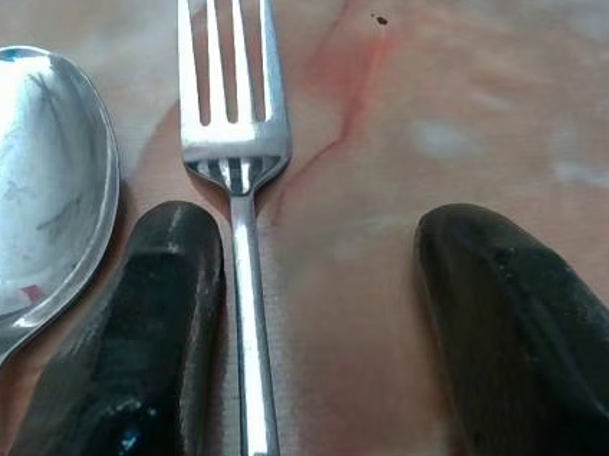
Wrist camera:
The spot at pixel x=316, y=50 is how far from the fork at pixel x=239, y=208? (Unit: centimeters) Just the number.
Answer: 5.4
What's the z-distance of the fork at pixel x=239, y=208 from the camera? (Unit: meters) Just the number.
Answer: 0.112
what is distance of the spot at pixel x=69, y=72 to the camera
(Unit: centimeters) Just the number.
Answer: 11.8
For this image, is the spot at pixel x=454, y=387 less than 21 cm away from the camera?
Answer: Yes.
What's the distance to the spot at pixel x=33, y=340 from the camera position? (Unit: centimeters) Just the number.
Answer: 9.5
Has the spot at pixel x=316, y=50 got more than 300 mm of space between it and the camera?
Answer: No.
